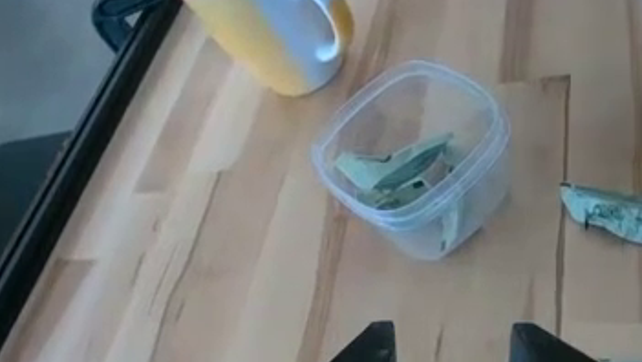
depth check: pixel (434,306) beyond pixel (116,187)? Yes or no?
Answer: No.
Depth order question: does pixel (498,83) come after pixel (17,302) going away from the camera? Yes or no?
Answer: No.
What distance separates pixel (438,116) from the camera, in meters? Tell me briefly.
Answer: Looks like 0.359 m.
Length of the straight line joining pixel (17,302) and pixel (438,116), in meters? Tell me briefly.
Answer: I get 0.309 m.
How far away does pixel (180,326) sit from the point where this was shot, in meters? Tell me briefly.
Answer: I'd say 0.350 m.
